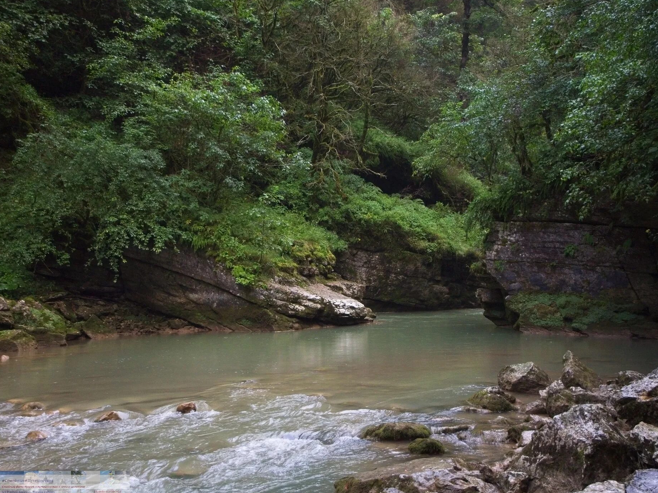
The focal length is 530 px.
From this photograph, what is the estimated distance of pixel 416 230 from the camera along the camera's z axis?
20672 millimetres

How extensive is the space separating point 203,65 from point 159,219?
9969 millimetres

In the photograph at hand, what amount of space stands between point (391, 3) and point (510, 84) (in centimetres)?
1524

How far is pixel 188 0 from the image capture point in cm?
2119

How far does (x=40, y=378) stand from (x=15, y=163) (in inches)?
319

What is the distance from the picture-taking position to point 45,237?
14.1 meters

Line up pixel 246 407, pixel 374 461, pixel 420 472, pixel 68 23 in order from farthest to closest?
1. pixel 68 23
2. pixel 246 407
3. pixel 374 461
4. pixel 420 472

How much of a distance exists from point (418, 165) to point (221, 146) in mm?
7962

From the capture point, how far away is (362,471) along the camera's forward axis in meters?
4.68

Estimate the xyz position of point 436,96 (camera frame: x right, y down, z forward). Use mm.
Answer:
(5400, -7496, 26552)

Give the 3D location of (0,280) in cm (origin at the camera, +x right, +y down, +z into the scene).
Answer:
(-834, 88, 1345)

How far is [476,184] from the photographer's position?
25409mm

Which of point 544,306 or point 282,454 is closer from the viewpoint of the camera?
point 282,454

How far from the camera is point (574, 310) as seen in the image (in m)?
14.0

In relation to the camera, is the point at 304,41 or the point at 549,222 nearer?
the point at 549,222

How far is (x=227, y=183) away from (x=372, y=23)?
470 inches

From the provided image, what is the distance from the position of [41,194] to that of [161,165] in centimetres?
319

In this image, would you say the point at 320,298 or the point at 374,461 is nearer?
the point at 374,461

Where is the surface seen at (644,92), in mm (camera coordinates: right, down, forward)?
(5058, -2464, 8486)

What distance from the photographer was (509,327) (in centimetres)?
1564

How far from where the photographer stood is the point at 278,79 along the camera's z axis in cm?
2260

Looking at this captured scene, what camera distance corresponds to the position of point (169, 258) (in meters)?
15.4

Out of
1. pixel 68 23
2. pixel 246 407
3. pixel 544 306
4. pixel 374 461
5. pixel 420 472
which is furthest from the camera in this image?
pixel 68 23
